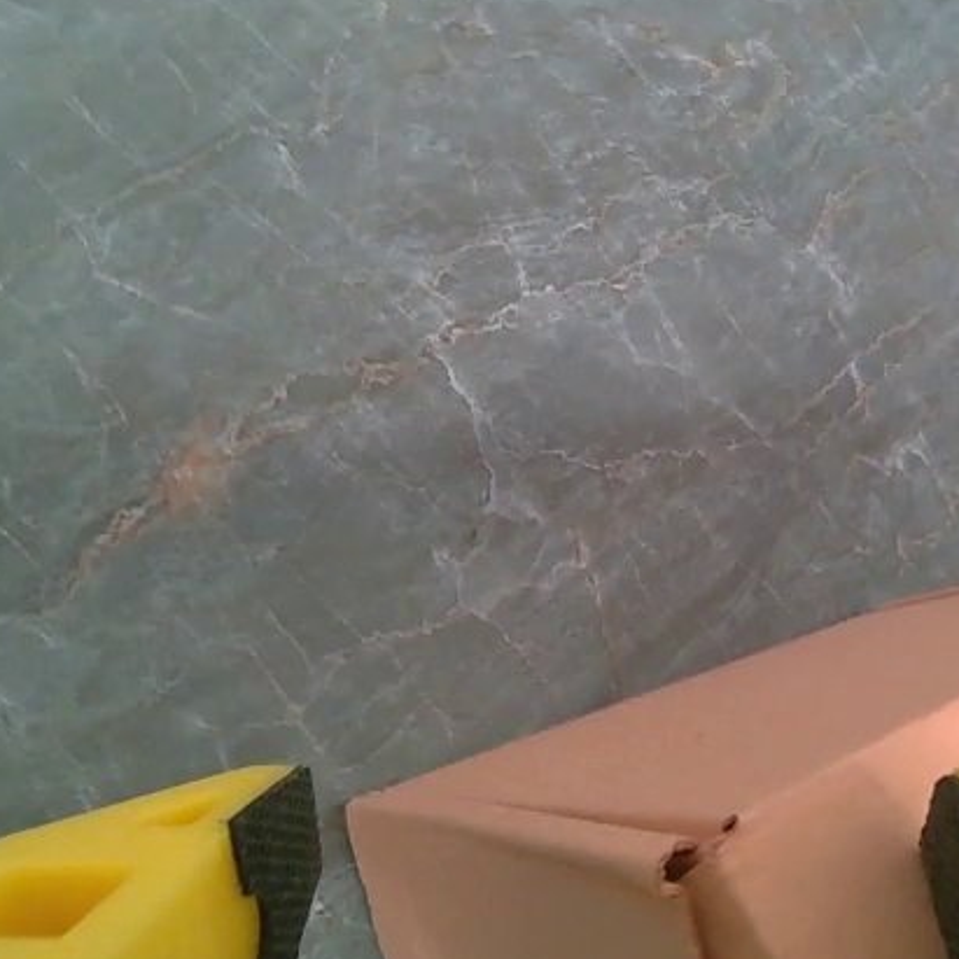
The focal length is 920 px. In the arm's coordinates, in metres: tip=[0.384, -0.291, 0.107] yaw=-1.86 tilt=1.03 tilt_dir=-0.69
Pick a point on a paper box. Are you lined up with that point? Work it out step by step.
Paper box: pixel (694, 855)
Going straight down, the gripper lands at: (554, 822)
Error right in the image ≈ 0.002 m
Error up in the image ≈ -0.005 m
Image right, in the arm's axes = (cos(yaw), sin(yaw)) = (cos(-1.86), sin(-1.86)) = (-0.285, -0.958)
Image up, in the arm's axes = (-sin(yaw), cos(yaw)) = (0.958, -0.285)
Move = error right × image right + error up × image up = 0.002 × (-0.285, -0.958) + (-0.005) × (0.958, -0.285) = (-0.005, 0.000) m
Goal = tip + move = (0.384, -0.291) + (-0.005, 0.000) = (0.379, -0.291) m
Distance to move = √((-0.005)² + 0.000²) = 0.005 m
Lined up (within 0.02 m)? 0.005 < 0.02, so yes
